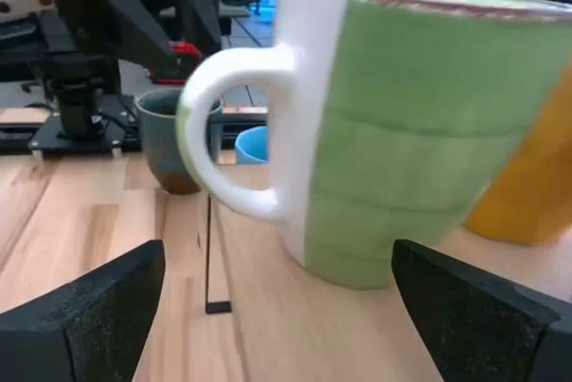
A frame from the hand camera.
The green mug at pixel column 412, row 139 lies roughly 0.050 m from the fingertips.
